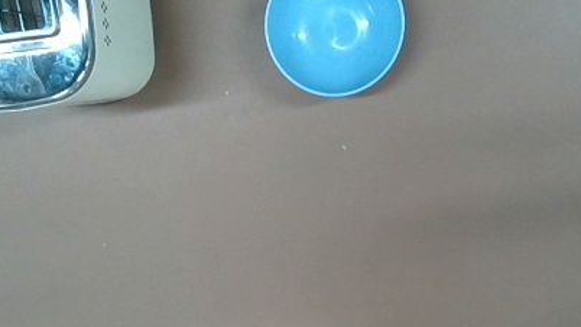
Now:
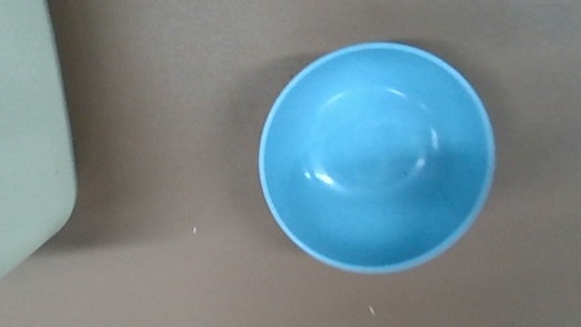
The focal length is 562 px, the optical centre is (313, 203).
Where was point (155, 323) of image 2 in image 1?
[201, 159]
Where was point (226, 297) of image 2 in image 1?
[247, 138]
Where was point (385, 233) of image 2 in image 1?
[345, 79]
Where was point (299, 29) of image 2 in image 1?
out of view
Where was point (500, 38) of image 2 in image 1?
out of view
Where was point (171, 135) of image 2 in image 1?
[211, 28]
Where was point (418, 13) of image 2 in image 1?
out of view
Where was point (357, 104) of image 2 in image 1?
out of view
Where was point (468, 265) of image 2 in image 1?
[407, 111]
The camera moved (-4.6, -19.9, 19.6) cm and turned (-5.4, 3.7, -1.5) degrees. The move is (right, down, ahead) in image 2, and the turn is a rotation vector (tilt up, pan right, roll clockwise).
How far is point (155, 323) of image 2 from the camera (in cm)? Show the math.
Same point in image 1: (201, 159)
Lens distortion: small
With the camera's turn undone = (201, 159) rotated by (5.4, -3.7, 1.5) degrees = (163, 101)
Parallax in y = 101 - 323 = -222 px
Pixels from centre = 101 - 203 = -102 px
Depth = (focal length * move down - pixels from centre * move ahead) / parallax = (562 * (-19.9) - (-102) * 19.6) / (-222) = (-11183.8 - (-1999.2)) / (-222) = -9184.6 / (-222) = 41.4 cm
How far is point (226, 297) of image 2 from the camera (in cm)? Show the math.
Same point in image 1: (247, 138)
Lens distortion: small
With the camera's turn undone = (247, 138) rotated by (5.4, -3.7, 1.5) degrees = (211, 80)
Parallax in y = 80 - 297 = -217 px
Pixels from centre = 80 - 203 = -123 px
Depth = (focal length * move down - pixels from centre * move ahead) / parallax = (562 * (-19.9) - (-123) * 19.6) / (-217) = (-11183.8 - (-2410.8)) / (-217) = -8773 / (-217) = 40.4 cm
